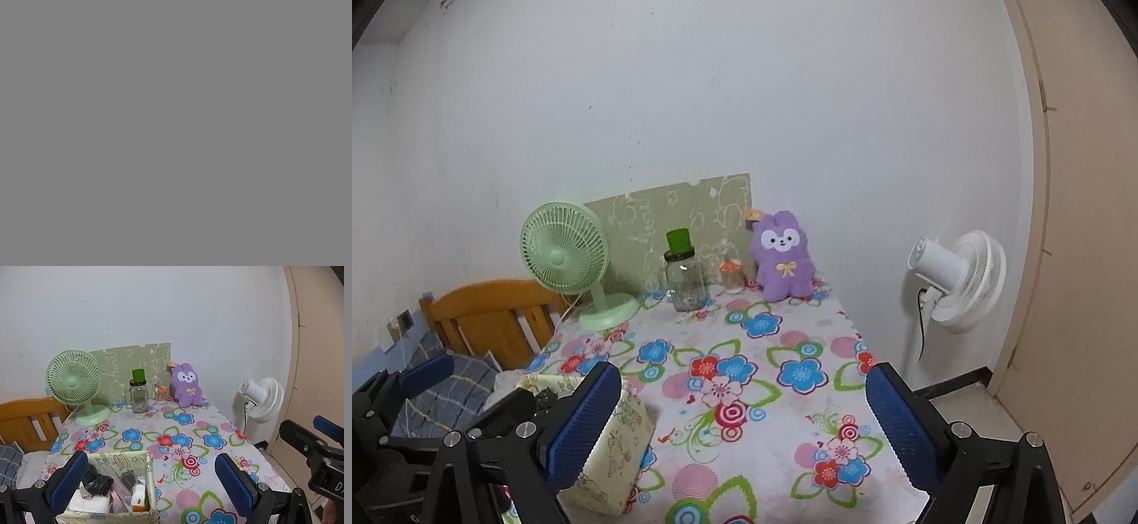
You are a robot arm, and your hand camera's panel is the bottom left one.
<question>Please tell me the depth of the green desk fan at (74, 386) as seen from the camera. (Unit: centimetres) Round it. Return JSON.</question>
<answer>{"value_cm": 49}</answer>
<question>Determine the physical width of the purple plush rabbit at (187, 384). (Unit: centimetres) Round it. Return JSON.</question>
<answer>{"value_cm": 12}</answer>
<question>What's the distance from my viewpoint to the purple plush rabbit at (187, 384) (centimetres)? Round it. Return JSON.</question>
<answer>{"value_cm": 68}</answer>
